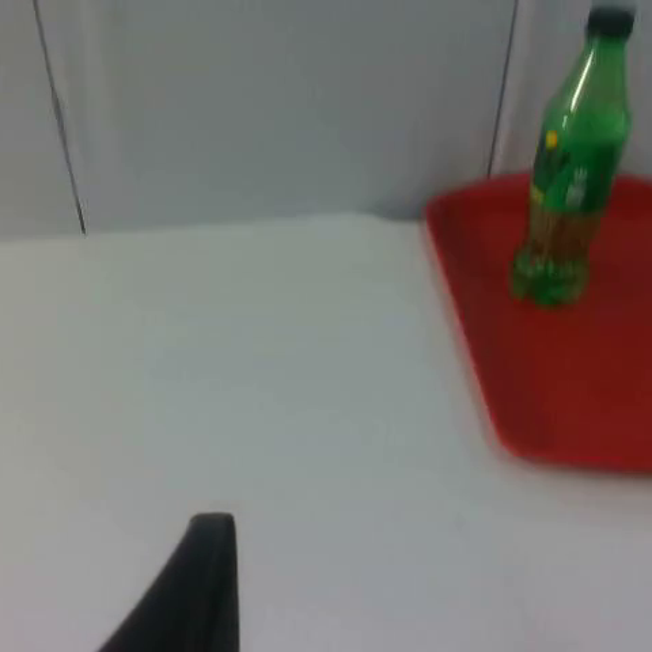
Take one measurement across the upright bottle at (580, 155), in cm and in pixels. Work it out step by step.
True span: about 5.6 cm
Endpoints: (537, 146), (616, 163)
Span in the image = sqrt((616 - 537)^2 + (163 - 146)^2) = 81 px
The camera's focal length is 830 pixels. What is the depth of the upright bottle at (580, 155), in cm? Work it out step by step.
Depth = focal length * true span / span in the image = 830 * 5.6 / 81 = 57.4 cm
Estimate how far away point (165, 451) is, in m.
0.574
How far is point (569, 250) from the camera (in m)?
0.653
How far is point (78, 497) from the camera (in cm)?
54.5
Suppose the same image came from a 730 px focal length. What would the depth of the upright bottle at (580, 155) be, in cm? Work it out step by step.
Depth = focal length * true span / span in the image = 730 * 5.6 / 81 = 50.5 cm
